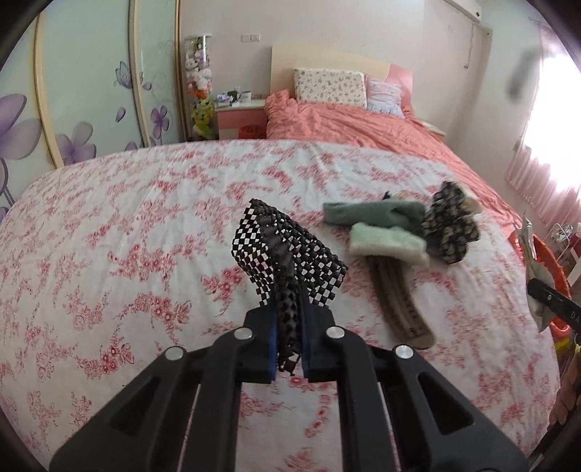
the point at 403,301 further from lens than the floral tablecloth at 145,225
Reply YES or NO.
NO.

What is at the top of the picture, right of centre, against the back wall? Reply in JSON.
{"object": "bed"}

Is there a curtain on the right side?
Yes, there is.

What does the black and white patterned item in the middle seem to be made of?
Fabric

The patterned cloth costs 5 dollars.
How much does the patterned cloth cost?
The patterned cloth costs 5 dollars.

